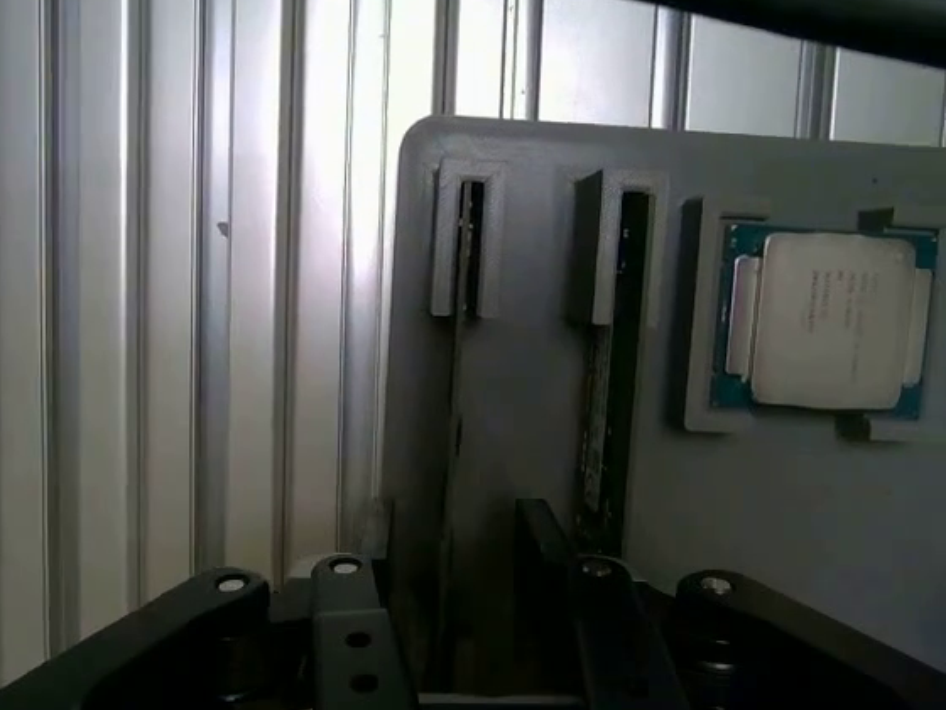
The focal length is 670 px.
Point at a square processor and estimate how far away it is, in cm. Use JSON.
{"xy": [823, 310], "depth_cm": 15.8}
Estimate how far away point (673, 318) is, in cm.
17.1
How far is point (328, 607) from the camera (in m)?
0.095
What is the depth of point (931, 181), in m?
0.171
